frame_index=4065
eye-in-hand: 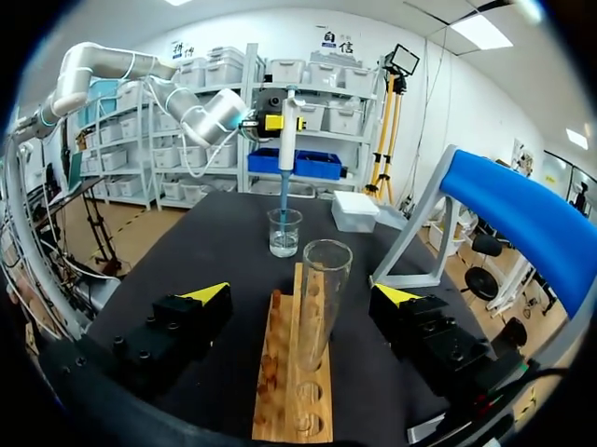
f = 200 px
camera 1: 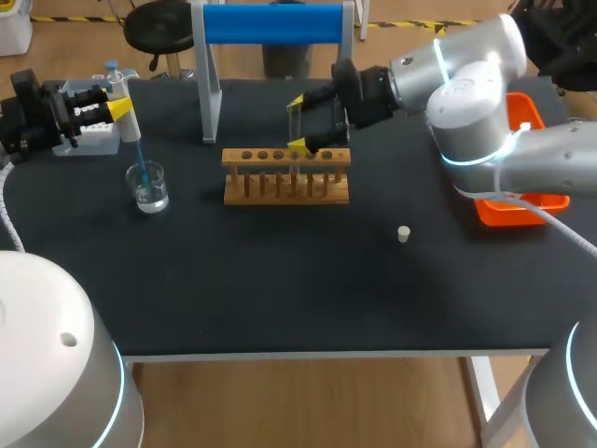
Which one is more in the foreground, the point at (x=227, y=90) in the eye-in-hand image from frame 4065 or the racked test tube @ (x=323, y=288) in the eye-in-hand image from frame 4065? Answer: the racked test tube @ (x=323, y=288) in the eye-in-hand image from frame 4065
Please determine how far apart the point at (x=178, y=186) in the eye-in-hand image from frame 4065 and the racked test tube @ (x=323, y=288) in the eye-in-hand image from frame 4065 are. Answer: 235.3 cm
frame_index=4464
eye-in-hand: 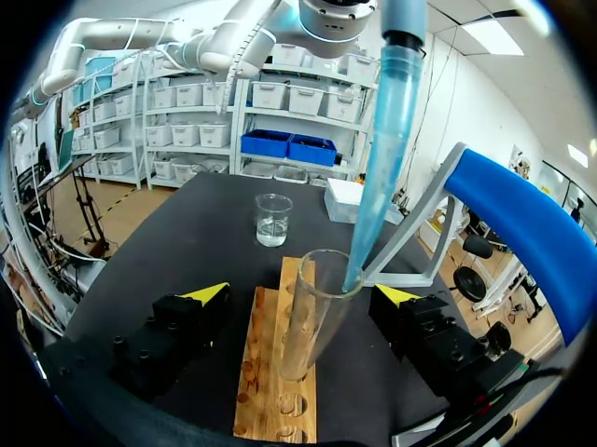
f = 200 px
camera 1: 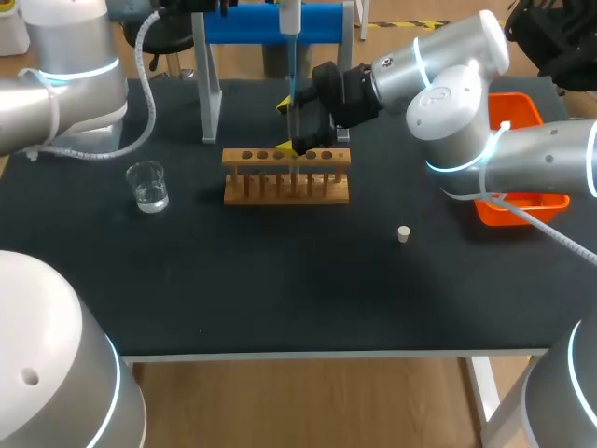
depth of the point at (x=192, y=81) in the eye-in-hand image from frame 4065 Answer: 135.7 cm
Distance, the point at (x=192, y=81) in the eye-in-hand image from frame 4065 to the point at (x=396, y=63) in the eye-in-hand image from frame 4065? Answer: 185.4 cm
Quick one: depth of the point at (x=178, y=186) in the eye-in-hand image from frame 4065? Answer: 190.6 cm
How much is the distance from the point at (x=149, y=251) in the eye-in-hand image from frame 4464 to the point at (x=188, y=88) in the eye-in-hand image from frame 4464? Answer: 187.3 cm
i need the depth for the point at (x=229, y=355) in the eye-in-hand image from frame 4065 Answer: 19.6 cm
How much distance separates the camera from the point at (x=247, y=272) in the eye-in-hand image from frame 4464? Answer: 30.6 cm
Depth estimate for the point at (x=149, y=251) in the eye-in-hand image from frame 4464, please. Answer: 28.3 cm
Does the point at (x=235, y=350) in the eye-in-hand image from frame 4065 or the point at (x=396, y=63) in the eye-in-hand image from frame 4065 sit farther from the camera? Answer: the point at (x=396, y=63) in the eye-in-hand image from frame 4065
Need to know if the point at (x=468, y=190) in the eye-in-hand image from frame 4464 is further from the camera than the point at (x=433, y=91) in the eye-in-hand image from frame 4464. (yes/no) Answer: no
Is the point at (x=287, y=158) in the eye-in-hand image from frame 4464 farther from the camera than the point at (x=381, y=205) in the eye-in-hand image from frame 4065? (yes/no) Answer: yes
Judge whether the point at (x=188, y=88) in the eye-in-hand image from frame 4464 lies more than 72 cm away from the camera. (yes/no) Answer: yes
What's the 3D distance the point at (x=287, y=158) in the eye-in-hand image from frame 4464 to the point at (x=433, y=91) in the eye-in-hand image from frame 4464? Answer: 212.2 cm
